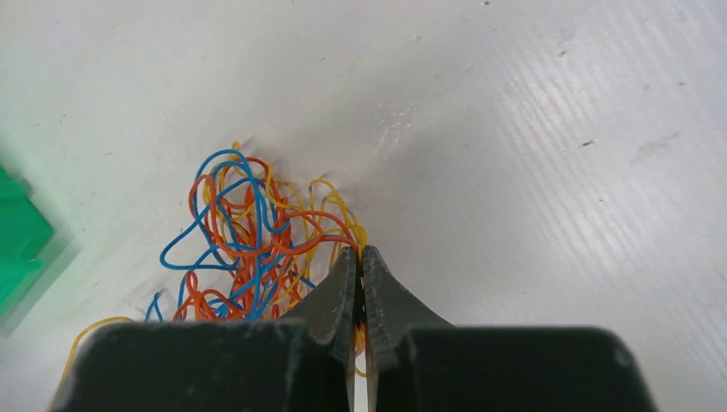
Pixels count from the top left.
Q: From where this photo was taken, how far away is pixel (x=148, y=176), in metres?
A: 0.219 m
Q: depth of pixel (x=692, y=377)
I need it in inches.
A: 6.3 in
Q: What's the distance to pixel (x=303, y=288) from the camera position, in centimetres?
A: 20.0 cm
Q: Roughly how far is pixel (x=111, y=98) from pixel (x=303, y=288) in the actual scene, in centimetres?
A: 15.7 cm
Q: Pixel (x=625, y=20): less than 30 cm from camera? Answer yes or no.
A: Yes
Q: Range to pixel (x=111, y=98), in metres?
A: 0.215 m
